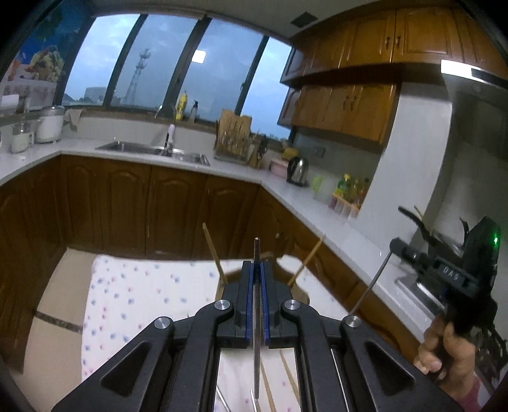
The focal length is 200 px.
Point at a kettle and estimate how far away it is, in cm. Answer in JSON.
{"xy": [298, 165], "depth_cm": 142.4}
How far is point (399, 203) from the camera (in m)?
0.702
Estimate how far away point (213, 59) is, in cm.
135.3
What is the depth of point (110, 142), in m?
1.212
